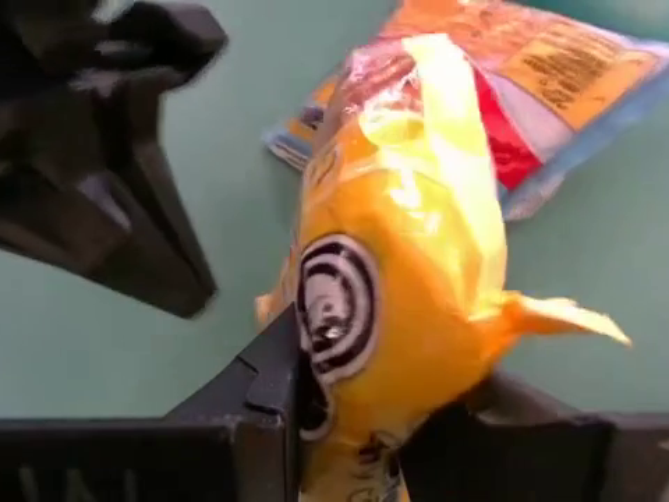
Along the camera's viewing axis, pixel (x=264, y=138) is 261 millimeters out.
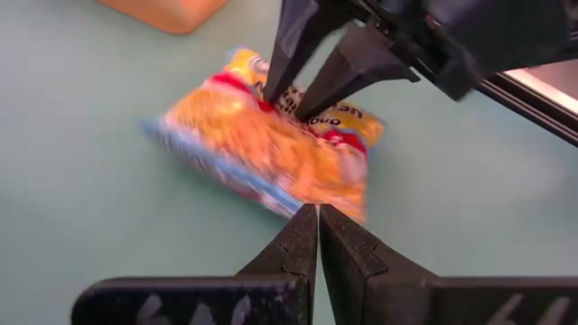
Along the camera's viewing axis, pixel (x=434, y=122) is 310 millimeters out.
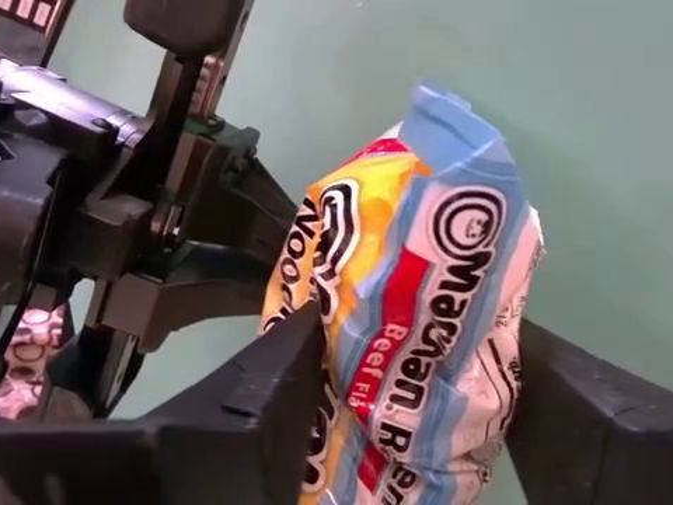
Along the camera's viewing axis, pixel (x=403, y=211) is 75 millimeters out.
